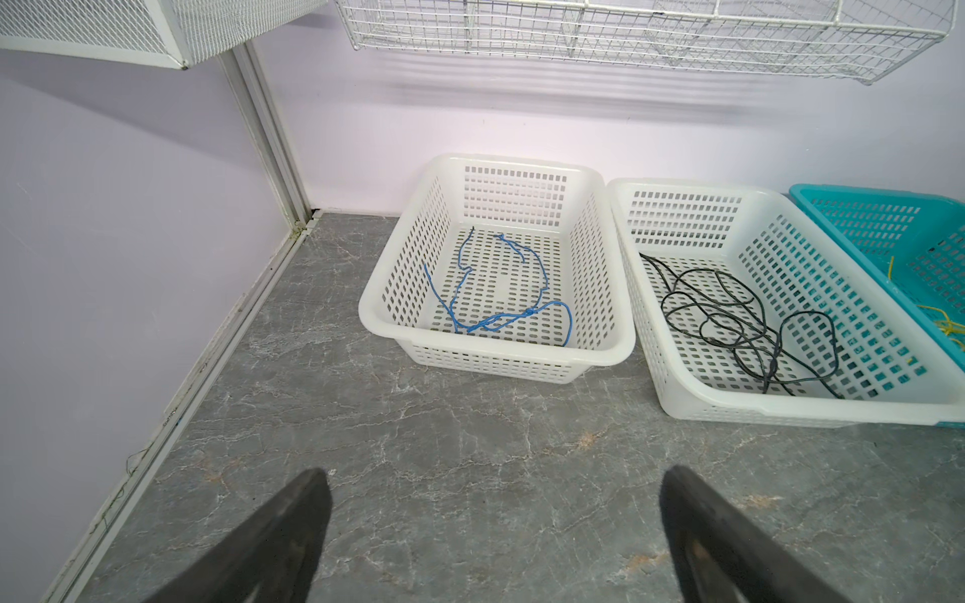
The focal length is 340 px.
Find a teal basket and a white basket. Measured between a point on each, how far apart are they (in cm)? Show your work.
Teal basket: pixel (882, 224), depth ≈ 54.0 cm
White basket: pixel (538, 202), depth ≈ 56.0 cm
Difference in the image plane ≈ 54.9 cm
Depth difference = 56.0 - 54.0 = 2.0 cm
Distance = sqrt(difference in the image plane^2 + depth difference^2) = sqrt(54.9^2 + 2.0^2) = 54.9 cm
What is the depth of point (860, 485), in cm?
33.7
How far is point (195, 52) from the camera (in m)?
0.230
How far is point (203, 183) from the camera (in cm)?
43.4
